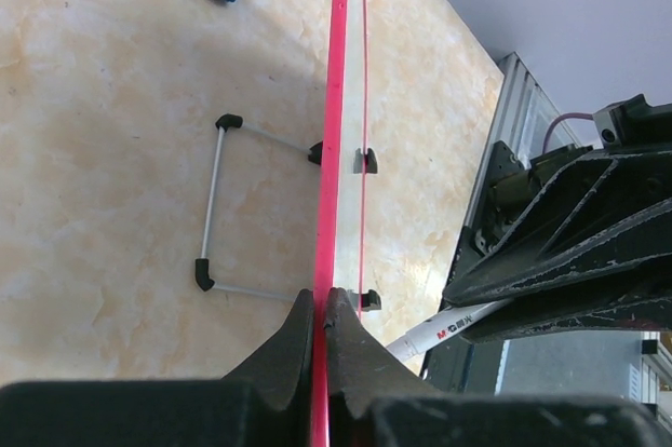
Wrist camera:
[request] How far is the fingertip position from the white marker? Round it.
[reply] 6 cm
